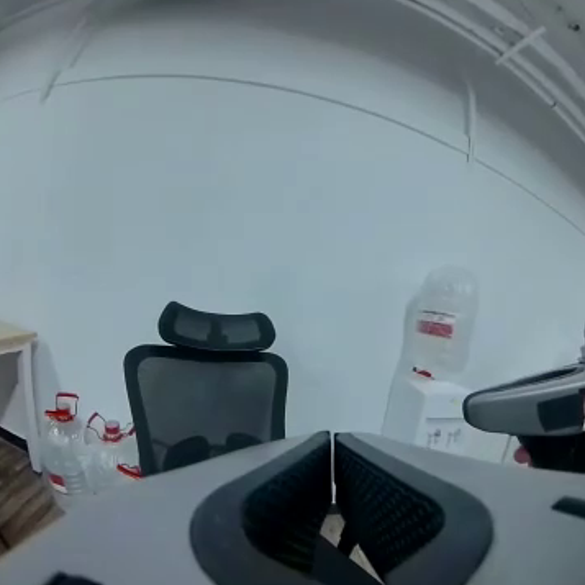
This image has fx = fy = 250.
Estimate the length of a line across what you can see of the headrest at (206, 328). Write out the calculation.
Physical size ≈ 34.7 cm
Opposite edges: (159, 322), (274, 337)
Size in the image = √((274 − 159)² + (337 − 322)²) = 116 px
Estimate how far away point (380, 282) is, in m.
1.113
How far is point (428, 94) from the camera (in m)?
1.128
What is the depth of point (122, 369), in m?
0.877
